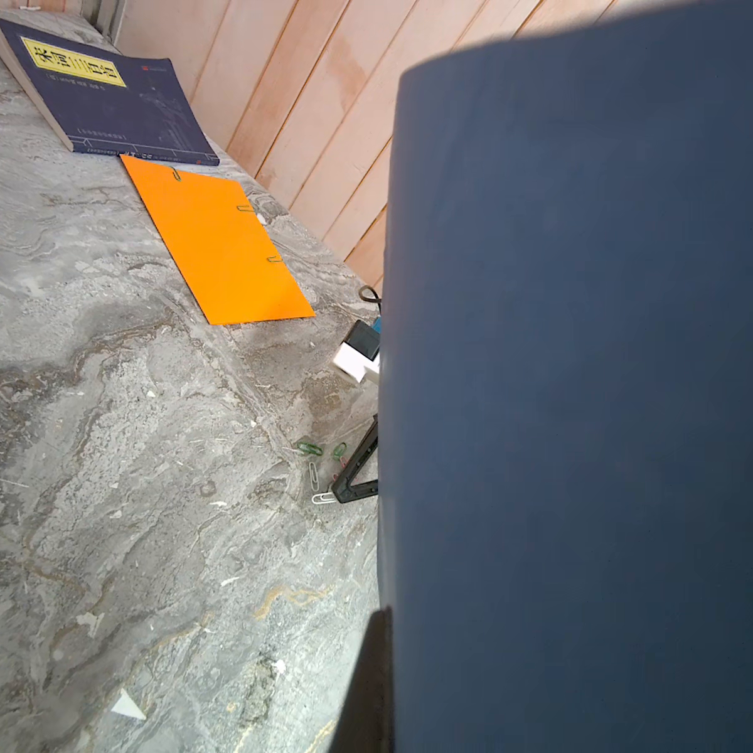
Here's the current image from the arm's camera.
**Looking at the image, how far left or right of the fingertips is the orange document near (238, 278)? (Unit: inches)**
Maybe 6.7 inches to the left.

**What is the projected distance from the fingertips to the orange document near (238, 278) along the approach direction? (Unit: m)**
It's 0.403 meters.

